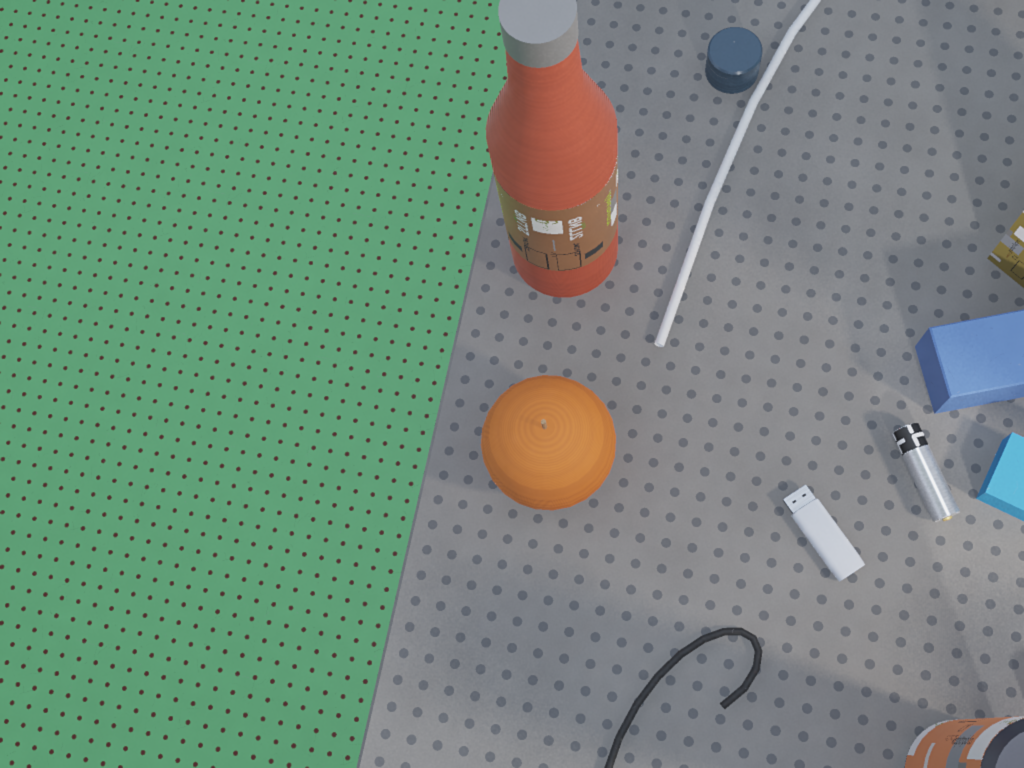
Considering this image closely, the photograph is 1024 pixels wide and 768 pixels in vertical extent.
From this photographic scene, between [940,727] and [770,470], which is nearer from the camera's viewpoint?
[940,727]

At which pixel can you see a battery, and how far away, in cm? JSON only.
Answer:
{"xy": [926, 472], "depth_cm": 60.4}

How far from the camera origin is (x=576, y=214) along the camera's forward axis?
1.842 feet

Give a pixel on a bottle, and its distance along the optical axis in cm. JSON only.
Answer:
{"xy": [553, 153], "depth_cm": 51.5}

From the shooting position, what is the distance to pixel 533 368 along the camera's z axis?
653mm

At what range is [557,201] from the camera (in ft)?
1.786

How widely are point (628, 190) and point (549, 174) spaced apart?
0.163m

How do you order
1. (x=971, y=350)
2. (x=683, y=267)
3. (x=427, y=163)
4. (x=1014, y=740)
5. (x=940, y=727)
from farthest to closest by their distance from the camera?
(x=427, y=163), (x=683, y=267), (x=971, y=350), (x=940, y=727), (x=1014, y=740)

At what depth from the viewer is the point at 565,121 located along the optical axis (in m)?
0.502

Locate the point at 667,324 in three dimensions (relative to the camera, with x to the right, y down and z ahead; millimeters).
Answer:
(85, -32, 648)

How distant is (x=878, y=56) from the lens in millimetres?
689

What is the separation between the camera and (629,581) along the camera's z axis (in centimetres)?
61.6

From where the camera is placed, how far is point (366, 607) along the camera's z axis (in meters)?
1.296

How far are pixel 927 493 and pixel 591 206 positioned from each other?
0.743 ft

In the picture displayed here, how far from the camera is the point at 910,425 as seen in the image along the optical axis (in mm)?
612

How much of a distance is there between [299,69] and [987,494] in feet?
3.694

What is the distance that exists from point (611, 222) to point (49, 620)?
38.46 inches

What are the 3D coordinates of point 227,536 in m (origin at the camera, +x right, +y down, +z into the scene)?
(-0.319, 0.171, 1.332)

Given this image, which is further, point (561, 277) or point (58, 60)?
point (58, 60)
